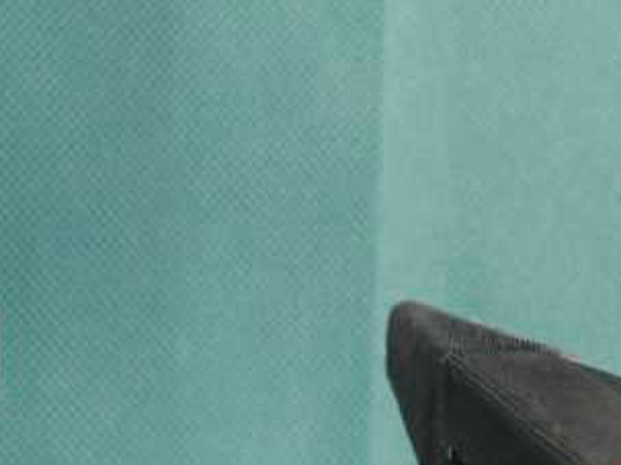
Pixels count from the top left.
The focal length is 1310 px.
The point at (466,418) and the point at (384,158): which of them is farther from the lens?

The point at (384,158)

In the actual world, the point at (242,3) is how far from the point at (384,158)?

Approx. 3.6 centimeters

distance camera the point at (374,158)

Approx. 23.0 centimeters

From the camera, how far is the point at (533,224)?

Approx. 23.6 centimeters

